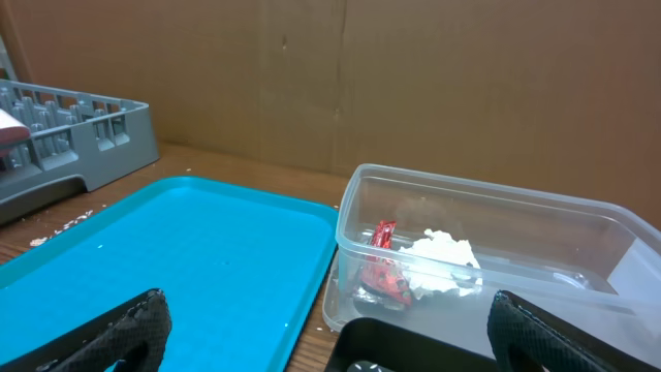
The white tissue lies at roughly 38.1 cm from the camera.
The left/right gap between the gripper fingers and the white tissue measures 12.3 cm to the right.
